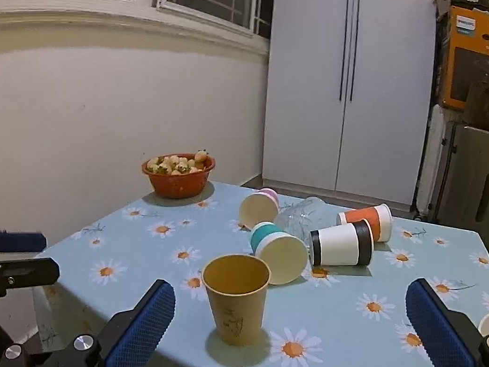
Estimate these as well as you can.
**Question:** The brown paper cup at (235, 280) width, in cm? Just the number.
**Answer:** 5.6

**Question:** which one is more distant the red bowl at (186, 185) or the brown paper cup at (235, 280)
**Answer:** red bowl

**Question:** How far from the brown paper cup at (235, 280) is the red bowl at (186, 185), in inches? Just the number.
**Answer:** 15.1

